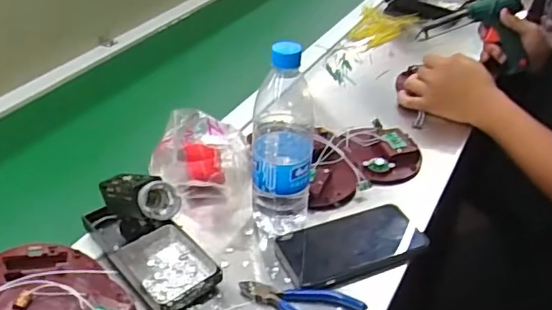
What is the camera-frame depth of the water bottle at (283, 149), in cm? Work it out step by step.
Edges: (286, 40), (278, 234)
Physical span across the view ≈ 21.3 cm
Span in pixels = sqrt((286 - 278)^2 + (234 - 40)^2) = 194 px
Focal length ≈ 550 px
Distance from the camera = focal length * physical span / span in pixels = 550 * 21.3 / 194 = 60.4 cm
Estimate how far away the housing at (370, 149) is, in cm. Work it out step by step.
Edges: (339, 147), (418, 147)
Physical span across the view ≈ 10.9 cm
Span in pixels = 418 - 339 = 79 px
Distance from the camera = focal length * physical span / span in pixels = 550 * 10.9 / 79 = 75.9 cm
